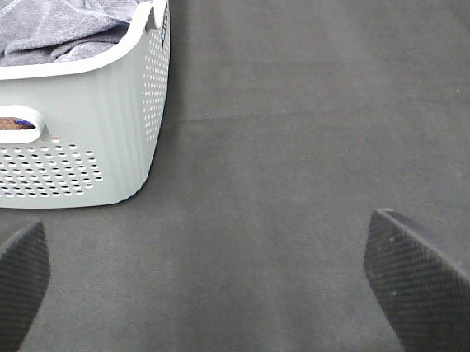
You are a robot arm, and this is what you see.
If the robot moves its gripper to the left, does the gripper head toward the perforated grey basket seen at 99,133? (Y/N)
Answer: Y
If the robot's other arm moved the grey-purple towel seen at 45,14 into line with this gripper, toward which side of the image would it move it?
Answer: Right
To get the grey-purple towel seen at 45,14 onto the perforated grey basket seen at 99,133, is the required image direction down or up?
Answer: Down
